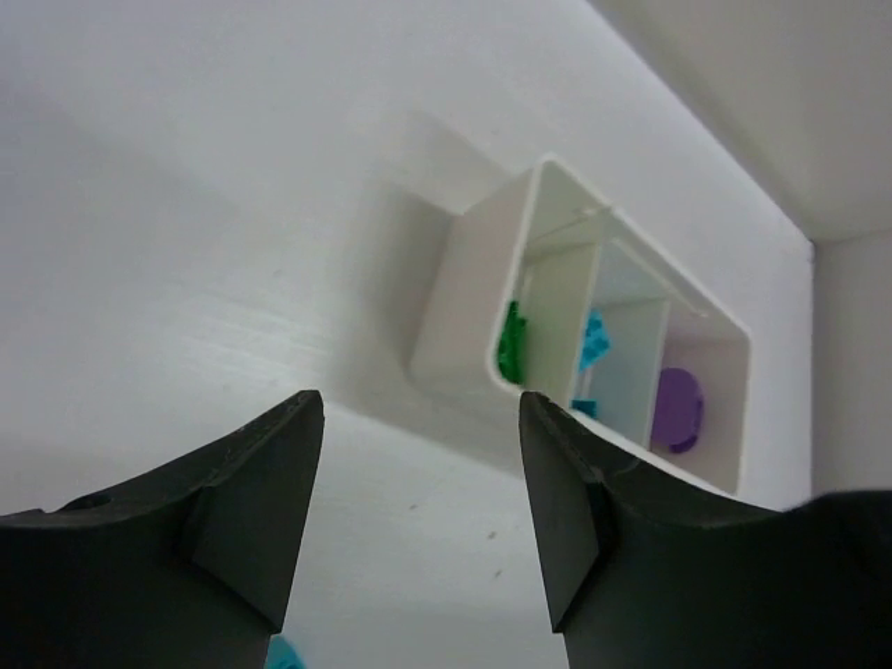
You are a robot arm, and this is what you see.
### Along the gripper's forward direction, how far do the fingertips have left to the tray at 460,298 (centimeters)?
13.7

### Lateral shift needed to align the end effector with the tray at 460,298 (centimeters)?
right 1.3

